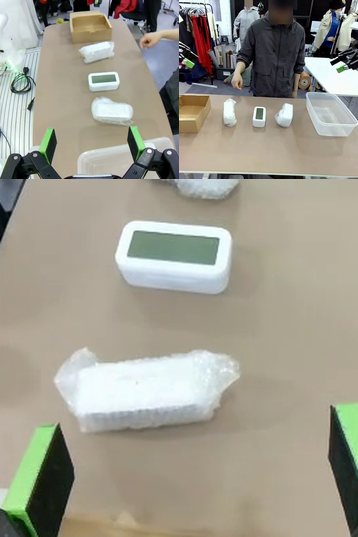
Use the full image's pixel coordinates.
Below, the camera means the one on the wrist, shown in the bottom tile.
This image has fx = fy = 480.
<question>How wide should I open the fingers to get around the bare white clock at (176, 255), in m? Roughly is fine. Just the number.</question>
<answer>0.08</answer>
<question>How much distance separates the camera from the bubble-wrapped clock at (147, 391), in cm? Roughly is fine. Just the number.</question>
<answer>46</answer>
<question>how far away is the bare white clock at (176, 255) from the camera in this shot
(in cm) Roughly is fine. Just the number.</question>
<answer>57</answer>
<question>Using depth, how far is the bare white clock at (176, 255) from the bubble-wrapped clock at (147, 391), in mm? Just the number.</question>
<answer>178</answer>
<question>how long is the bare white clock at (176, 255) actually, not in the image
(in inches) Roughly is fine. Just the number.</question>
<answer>5</answer>
